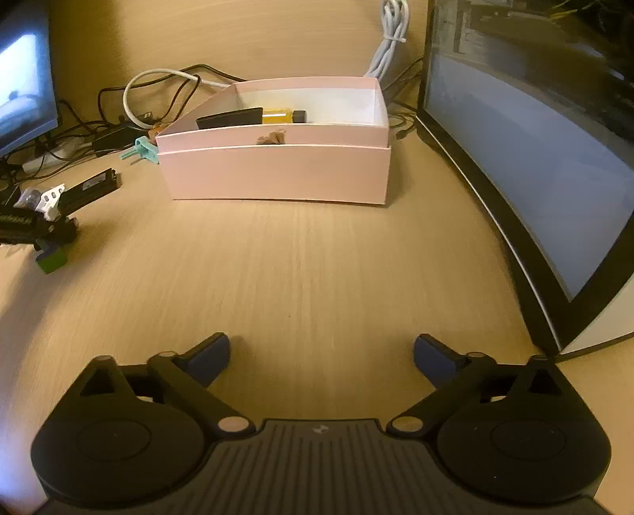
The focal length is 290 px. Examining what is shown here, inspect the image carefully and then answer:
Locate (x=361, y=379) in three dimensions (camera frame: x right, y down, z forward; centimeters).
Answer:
(2.0, 5.7, 14.8)

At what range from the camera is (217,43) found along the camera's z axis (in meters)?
0.326

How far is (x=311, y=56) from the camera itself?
353mm

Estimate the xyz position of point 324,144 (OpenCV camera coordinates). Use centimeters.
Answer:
(0.1, -9.3, 20.2)

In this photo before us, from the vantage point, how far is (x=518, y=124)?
0.156 m

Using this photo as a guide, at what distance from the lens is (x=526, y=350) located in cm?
15.5

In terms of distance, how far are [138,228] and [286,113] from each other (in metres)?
0.226

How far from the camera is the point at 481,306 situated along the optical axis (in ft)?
0.586

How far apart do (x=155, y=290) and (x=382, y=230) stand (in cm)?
17.4

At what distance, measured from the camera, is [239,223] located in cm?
22.9

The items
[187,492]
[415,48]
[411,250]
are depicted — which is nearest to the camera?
[187,492]

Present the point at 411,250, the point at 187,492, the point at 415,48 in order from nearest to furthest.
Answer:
the point at 187,492 < the point at 411,250 < the point at 415,48

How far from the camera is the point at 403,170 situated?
288mm

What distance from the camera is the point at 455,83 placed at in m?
0.240

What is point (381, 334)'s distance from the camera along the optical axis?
166 mm

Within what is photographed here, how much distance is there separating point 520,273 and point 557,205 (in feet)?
0.238

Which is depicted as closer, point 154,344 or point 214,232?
point 154,344

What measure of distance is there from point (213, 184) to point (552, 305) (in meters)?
0.271

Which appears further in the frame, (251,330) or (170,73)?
(170,73)

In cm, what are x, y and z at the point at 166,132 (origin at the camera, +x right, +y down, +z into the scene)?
(-14.0, -12.4, 21.7)

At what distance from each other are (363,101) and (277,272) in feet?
0.877

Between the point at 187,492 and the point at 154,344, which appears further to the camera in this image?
the point at 154,344

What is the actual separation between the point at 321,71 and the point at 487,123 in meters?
0.283
